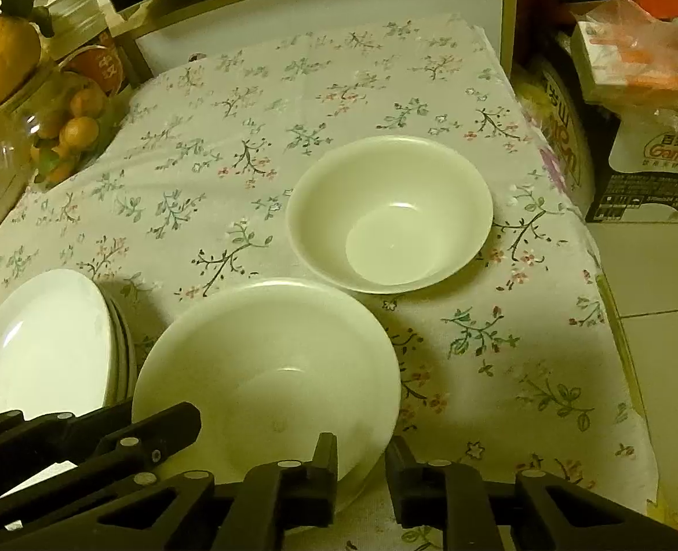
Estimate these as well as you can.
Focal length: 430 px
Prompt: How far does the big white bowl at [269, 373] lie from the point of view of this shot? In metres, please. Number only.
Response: 0.185

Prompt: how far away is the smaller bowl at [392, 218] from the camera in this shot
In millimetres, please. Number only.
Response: 275

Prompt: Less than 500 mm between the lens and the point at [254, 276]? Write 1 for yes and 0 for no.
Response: 1

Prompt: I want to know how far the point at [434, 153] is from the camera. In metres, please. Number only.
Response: 0.250

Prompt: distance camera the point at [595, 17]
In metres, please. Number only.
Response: 0.357

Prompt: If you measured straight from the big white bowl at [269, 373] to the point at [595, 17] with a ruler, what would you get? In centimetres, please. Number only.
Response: 49.9

